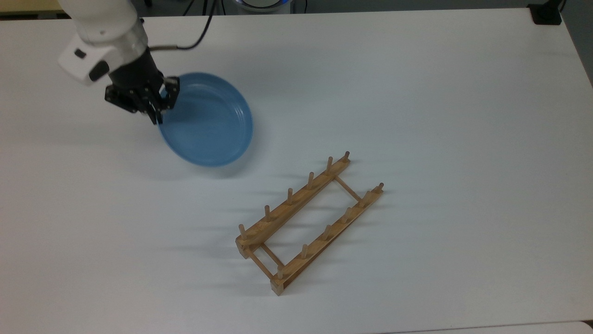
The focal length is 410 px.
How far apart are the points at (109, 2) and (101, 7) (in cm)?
1.1
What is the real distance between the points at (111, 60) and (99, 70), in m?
0.022
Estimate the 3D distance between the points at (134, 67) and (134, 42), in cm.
4.6
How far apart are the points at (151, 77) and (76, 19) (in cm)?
14.5
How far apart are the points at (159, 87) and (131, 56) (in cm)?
10.1
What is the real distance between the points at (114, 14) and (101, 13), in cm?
1.8
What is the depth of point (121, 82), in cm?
65.1
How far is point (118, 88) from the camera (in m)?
0.692
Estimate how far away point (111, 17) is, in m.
0.552
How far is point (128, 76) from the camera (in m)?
0.640
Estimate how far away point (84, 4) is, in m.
0.519
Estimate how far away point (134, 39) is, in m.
0.595
